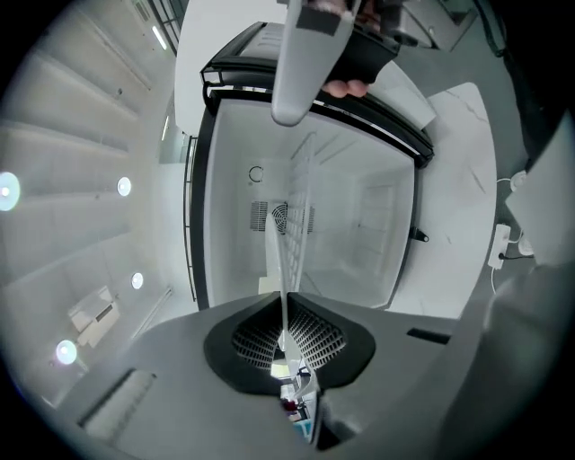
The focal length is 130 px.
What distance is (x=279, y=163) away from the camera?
1.200ft

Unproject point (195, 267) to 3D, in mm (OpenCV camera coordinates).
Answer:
(-136, 57, 175)

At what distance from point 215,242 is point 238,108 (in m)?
0.207

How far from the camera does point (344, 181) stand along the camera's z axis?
429 mm

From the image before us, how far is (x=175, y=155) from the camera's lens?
3.388 m

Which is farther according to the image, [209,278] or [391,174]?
[391,174]

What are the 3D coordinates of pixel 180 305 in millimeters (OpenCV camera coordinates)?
(-3873, 2791, 3745)

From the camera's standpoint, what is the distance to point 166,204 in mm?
3473

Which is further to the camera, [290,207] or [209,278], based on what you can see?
[290,207]

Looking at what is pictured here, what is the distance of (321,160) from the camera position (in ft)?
1.121

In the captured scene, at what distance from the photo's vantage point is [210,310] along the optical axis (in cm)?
7.0

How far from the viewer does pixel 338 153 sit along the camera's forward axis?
28.8 cm

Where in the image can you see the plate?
[280, 269]

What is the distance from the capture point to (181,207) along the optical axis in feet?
11.940

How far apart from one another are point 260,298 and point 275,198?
31.8 centimetres

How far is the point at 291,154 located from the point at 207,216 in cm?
26.1

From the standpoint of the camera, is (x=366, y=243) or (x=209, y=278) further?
(x=366, y=243)

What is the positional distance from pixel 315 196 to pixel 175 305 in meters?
6.016
